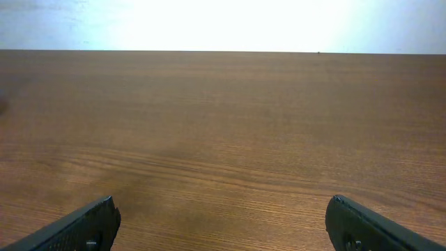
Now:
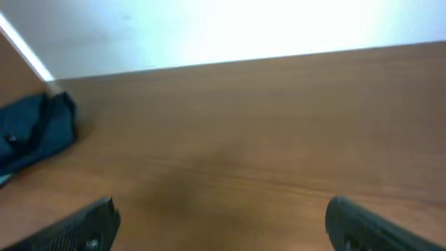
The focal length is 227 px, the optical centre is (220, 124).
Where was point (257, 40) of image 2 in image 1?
[212, 32]
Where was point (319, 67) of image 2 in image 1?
[270, 66]
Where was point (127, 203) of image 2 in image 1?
[38, 199]
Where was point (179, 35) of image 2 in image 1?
[128, 16]
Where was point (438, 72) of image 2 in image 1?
[369, 80]
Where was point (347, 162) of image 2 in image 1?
[289, 156]
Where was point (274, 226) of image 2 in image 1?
[211, 221]
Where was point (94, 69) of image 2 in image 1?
[20, 43]
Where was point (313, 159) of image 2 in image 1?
[257, 152]
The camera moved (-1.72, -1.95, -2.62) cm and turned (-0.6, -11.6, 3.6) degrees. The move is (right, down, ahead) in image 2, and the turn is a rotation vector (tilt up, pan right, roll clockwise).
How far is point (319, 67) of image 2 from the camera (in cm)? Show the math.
Match in image 1: (270, 66)
Lens distortion: small
Without the rotation = (270, 66) rotated by (0.6, 11.6, -3.6) degrees = (317, 55)
Disparity in y = 55 - 67 = -12 px
Pixels from centre = 55 - 124 = -69 px
Depth = (focal length * move down - pixels from centre * move ahead) / disparity = (227 * (-1.95) - (-69) * (-2.62)) / (-12) = (-442.65 - 180.78) / (-12) = -623.43 / (-12) = 52.0 cm
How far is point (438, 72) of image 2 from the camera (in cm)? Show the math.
Match in image 1: (369, 80)
Lens distortion: small
Without the rotation = (369, 80) rotated by (0.6, 11.6, -3.6) degrees = (443, 57)
Disparity in y = 57 - 72 = -15 px
Pixels from centre = 57 - 124 = -67 px
Depth = (focal length * move down - pixels from centre * move ahead) / disparity = (227 * (-1.95) - (-67) * (-2.62)) / (-15) = (-442.65 - 175.54) / (-15) = -618.19 / (-15) = 41.2 cm
